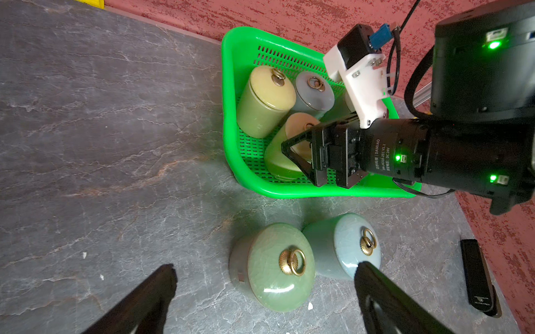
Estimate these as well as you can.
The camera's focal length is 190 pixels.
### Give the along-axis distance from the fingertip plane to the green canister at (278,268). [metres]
0.060 metres.

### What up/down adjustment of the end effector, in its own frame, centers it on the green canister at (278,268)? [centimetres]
8.0 centimetres down.

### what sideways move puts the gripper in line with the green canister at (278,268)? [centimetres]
1.3 centimetres right.

